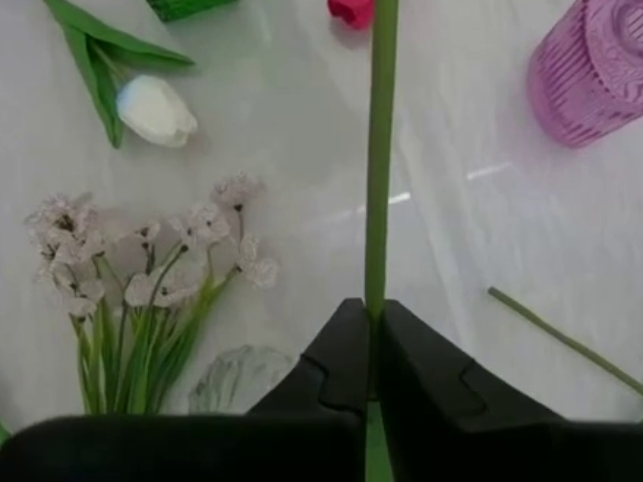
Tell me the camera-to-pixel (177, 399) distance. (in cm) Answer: 27.0 centimeters
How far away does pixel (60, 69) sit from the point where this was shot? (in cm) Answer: 28.7 centimeters
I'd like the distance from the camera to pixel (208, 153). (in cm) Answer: 27.9 centimeters
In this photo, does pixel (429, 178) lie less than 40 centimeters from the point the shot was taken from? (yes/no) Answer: yes
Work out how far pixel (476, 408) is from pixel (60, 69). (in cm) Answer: 31.4 centimeters
